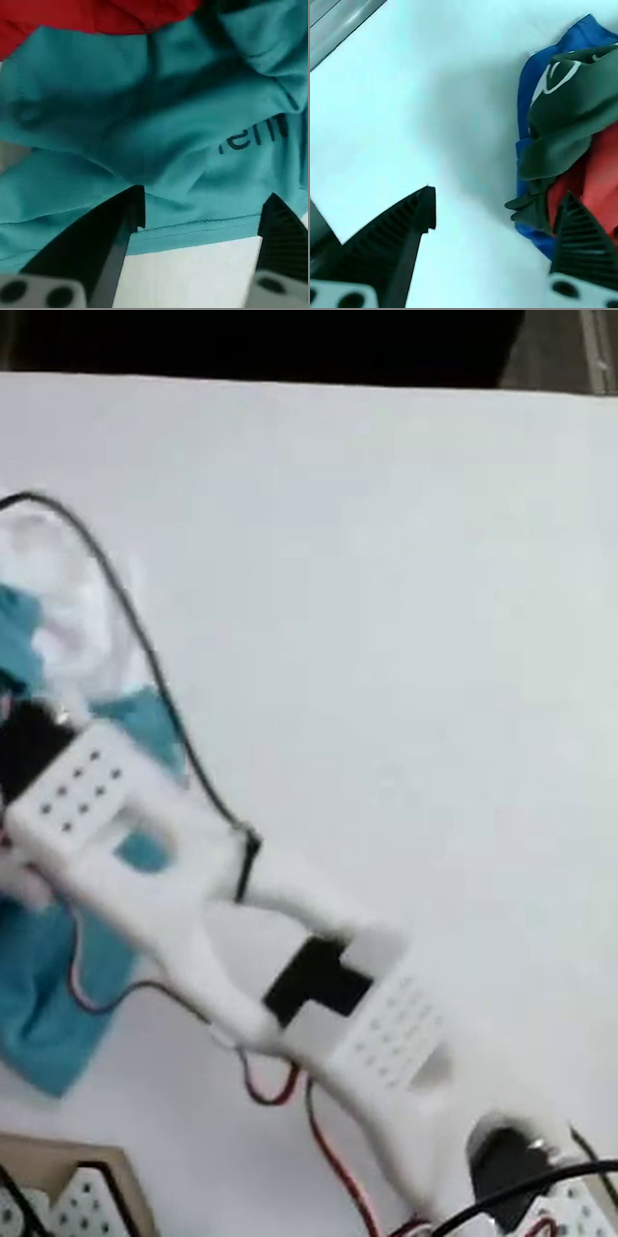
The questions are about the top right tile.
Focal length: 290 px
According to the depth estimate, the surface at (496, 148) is 28.2 centimetres from the camera.
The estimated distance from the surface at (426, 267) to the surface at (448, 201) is 6.8 centimetres.
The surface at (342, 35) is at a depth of 30.9 centimetres.
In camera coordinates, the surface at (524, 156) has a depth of 18.2 centimetres.
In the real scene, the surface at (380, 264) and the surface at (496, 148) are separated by 20.8 centimetres, point to point.
